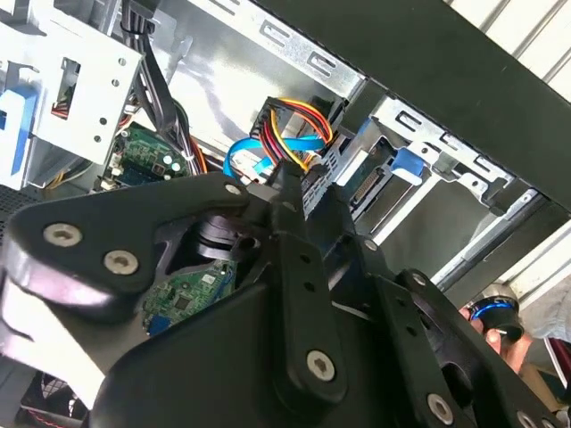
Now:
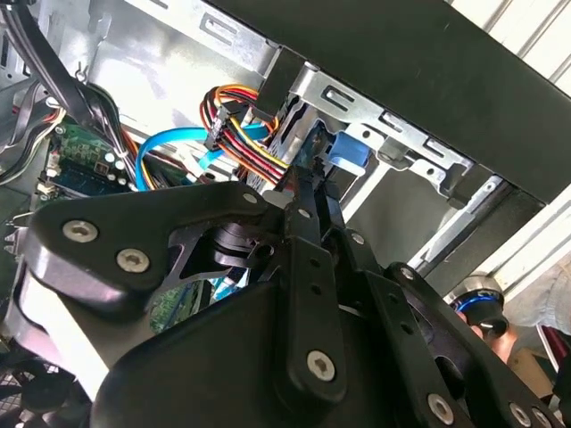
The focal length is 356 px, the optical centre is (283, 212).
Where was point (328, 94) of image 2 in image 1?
[401, 118]
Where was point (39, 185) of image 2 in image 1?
[102, 182]
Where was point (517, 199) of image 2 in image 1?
[549, 209]
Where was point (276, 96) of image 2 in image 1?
[357, 119]
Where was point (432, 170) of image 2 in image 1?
[476, 182]
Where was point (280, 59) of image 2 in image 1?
[366, 89]
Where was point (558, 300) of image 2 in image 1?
[568, 312]
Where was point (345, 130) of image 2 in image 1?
[407, 146]
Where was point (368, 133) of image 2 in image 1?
[426, 149]
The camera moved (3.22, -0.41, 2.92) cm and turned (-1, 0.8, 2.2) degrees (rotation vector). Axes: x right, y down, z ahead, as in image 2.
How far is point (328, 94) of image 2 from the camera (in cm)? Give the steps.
In image 1: (401, 118)
Lens distortion: small
Without the rotation = (401, 118) rotated by (1, -0.8, -2.2) degrees = (392, 107)
Disparity in x = 392 - 328 = 64 px
Pixels from centre = 392 - 283 = 109 px
Depth = (focal length · move right - pixels from centre · move ahead) / disparity = (356 · 3.22 - 109 · 2.92) / 64 = (1146.32 - 318.28) / 64 = 828.04 / 64 = 12.9 cm
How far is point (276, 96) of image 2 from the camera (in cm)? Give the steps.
In image 1: (357, 119)
Lens distortion: small
Without the rotation = (357, 119) rotated by (1, -0.8, -2.2) degrees = (348, 110)
Disparity in x = 348 - 276 = 72 px
Pixels from centre = 348 - 283 = 65 px
Depth = (focal length · move right - pixels from centre · move ahead) / disparity = (356 · 3.22 - 65 · 2.92) / 72 = (1146.32 - 189.8) / 72 = 956.52 / 72 = 13.3 cm
